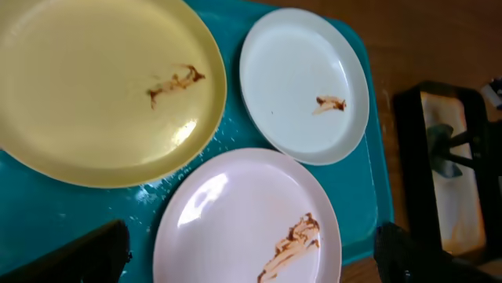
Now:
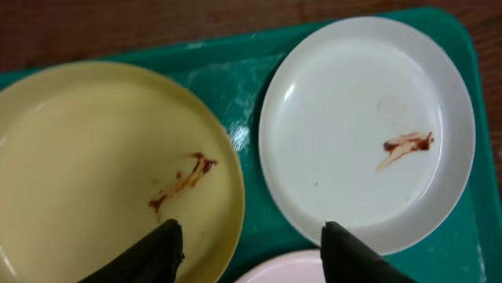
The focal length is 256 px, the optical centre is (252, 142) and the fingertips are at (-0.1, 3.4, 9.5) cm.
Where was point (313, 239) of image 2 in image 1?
[274, 145]
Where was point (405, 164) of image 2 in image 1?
[330, 116]
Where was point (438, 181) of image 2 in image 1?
[349, 131]
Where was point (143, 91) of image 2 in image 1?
[159, 8]
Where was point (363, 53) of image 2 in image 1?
[303, 36]
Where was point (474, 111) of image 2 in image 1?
[369, 94]
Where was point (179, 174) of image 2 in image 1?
[175, 76]
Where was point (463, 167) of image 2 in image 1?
[362, 123]
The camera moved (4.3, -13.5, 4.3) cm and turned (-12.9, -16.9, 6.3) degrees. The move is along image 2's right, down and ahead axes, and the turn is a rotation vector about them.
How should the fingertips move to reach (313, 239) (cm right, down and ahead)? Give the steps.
In image 1: (274, 145)
Lens distortion: small
Without the rotation = (274, 145) rotated by (12.9, 16.9, -6.3) degrees = (353, 77)
Shift in y = 77 - 239 = -162 px
Pixels from centre = 77 - 142 = -65 px
Depth = (focal length * move down - pixels from centre * move ahead) / shift = (256 * (-13.5) - (-65) * 4.3) / (-162) = (-3456 - (-279.5)) / (-162) = -3176.5 / (-162) = 19.6 cm
Right of the camera = (x - centre x) * depth / focal length = (313 - 252) * 19.6 / 256 = 4.7 cm
Down from the camera = (y - centre y) * depth / focal length = (239 - 142) * 19.6 / 256 = 7.4 cm
Offset = (right, down, depth) - fingertips = (4.7, 7.4, 19.6) - (-0.1, 3.4, 9.5) = (4.8, 4.0, 10.1) cm
Would the fingertips close on that exact spot? no
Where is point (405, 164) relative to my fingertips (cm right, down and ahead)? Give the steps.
In image 1: (330, 116)
Lens distortion: small
Without the rotation = (330, 116) rotated by (12.9, 16.9, -6.3) degrees = (424, 31)
Shift in y = 31 - 164 = -133 px
Pixels from centre = 31 - 142 = -111 px
Depth = (focal length * move down - pixels from centre * move ahead) / shift = (256 * (-13.5) - (-111) * 4.3) / (-133) = (-3456 - (-477.3)) / (-133) = -2978.7 / (-133) = 22.4 cm
Right of the camera ≈ 13.6 cm
Down from the camera ≈ 2.0 cm
Offset = (right, down, depth) - fingertips = (13.6, 2.0, 22.4) - (-0.1, 3.4, 9.5) = (13.7, -1.4, 12.9) cm
Would the fingertips close on that exact spot? no
